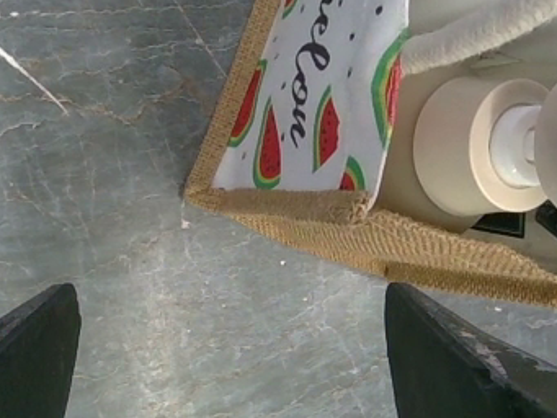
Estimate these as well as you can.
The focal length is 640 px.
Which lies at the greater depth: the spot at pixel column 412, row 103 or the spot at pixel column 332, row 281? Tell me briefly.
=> Probably the spot at pixel column 332, row 281.
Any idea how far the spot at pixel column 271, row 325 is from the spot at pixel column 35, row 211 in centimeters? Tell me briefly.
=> roughly 14 centimetres
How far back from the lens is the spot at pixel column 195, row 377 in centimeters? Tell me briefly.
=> Estimated at 34 centimetres.
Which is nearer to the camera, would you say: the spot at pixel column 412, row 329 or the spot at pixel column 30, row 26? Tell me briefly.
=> It looks like the spot at pixel column 412, row 329 is nearer.
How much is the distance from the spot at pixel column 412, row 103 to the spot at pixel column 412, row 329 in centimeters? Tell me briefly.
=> 11 centimetres or so.
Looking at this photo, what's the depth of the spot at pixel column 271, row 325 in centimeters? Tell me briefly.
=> I'd estimate 35 centimetres.
